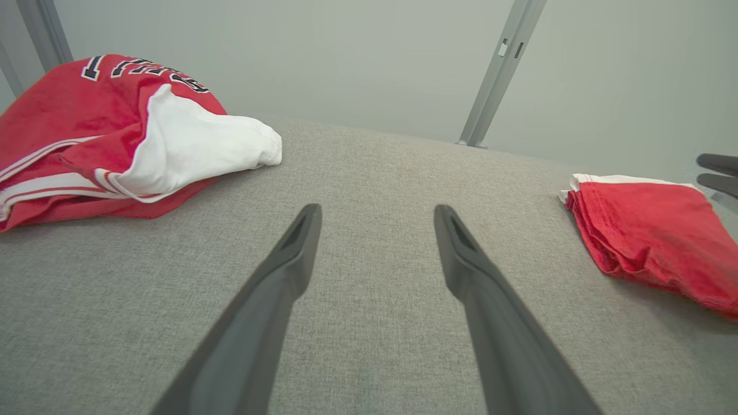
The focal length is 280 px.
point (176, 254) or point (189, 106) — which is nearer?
point (176, 254)

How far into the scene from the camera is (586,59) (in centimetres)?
66.7

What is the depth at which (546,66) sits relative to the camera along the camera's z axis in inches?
26.72

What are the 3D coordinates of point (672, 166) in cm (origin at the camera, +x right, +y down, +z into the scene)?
(97.8, -10.5, 85.8)

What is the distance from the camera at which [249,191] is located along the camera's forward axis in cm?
26.4

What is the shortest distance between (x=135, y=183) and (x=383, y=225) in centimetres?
18.8

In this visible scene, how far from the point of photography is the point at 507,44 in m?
0.642

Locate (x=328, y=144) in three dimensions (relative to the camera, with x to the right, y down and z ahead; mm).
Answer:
(-52, -71, 365)

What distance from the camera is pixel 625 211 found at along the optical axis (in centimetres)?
27.9

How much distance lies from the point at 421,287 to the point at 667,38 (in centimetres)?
92.7

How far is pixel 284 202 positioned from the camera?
0.853 ft

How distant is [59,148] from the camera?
0.217 m

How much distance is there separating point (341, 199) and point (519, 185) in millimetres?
239

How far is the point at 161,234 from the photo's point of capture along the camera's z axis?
21.3 centimetres

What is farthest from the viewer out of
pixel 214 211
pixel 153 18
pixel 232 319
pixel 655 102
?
pixel 655 102

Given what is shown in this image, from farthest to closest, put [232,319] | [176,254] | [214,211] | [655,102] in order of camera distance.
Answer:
[655,102] → [214,211] → [176,254] → [232,319]

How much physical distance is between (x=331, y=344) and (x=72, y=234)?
21.1cm

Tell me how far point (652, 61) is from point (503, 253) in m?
0.824

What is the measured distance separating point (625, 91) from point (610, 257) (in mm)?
720

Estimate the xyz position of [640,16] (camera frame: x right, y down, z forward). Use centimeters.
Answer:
(62.8, -42.2, 60.8)

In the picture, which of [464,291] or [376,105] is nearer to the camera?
[464,291]

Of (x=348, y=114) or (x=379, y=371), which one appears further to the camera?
(x=348, y=114)

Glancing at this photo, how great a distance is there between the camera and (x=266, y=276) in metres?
0.072
